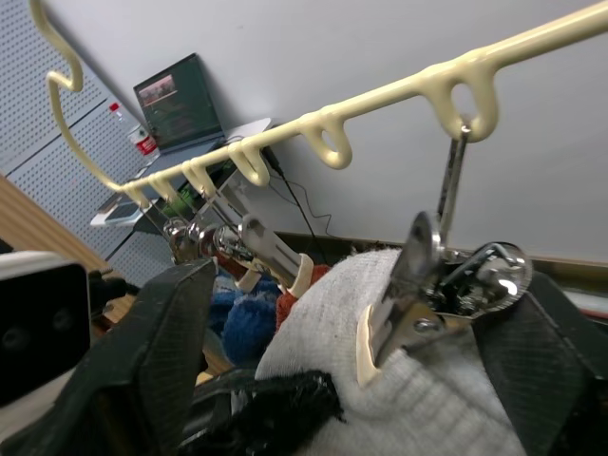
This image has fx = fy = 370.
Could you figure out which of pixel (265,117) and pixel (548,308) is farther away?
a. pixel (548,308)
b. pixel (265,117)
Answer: b
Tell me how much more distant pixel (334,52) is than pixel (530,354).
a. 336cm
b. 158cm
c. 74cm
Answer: c
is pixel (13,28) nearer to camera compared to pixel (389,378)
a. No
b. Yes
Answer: a
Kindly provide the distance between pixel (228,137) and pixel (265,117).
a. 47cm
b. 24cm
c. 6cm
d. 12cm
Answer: d
